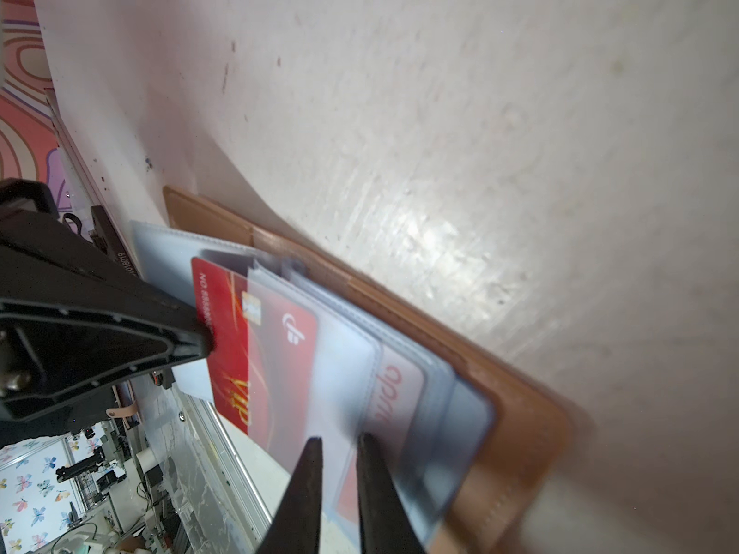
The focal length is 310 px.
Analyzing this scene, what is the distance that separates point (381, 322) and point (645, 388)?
5.1 cm

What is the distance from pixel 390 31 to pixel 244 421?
0.147m

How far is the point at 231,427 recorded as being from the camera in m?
0.213

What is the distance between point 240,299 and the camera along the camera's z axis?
10.5 centimetres

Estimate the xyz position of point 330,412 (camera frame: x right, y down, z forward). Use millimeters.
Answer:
(-13, 41, 99)

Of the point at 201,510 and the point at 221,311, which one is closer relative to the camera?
the point at 221,311

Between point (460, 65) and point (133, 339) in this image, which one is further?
point (133, 339)

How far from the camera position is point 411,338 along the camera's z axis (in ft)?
0.263

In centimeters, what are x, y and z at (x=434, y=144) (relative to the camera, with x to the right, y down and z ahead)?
(1.3, -2.5, 6.3)

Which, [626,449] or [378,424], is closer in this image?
[626,449]

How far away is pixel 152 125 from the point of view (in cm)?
15.8

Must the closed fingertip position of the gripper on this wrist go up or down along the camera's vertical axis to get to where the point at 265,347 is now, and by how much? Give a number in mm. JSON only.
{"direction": "up", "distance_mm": 26}

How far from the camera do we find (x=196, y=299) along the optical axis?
116 millimetres

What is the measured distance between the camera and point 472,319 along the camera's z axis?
0.070 meters

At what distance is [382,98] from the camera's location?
0.066 meters

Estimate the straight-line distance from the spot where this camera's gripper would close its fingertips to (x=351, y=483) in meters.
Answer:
0.016

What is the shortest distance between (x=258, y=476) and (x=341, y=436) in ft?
0.465

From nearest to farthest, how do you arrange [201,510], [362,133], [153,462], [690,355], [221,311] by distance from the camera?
[690,355] < [362,133] < [221,311] < [201,510] < [153,462]

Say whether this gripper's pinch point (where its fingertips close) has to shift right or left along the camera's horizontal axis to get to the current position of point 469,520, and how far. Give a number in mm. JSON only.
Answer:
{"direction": "right", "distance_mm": 35}

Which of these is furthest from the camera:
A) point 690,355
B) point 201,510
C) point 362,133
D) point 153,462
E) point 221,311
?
point 153,462

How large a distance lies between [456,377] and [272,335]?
2.45 inches

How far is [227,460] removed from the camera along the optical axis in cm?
23.9

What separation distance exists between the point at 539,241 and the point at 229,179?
11.1cm

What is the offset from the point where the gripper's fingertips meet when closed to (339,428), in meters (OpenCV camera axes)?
(0.000, -0.005, 0.005)

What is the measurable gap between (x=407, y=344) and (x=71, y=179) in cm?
54.9

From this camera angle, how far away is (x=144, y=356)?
0.116m

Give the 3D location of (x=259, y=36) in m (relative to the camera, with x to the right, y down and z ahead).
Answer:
(-0.031, -0.064, 0.085)
